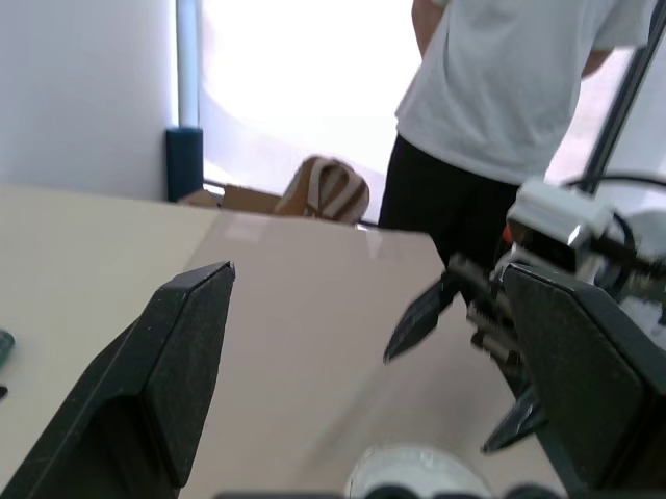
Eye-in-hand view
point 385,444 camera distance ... 13 in.
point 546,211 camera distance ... 8 in.
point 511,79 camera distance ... 32 in.
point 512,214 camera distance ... 9 in.
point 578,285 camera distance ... 3 in.
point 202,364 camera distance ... 3 in.
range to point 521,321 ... 4 in.
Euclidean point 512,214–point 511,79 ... 28 in.
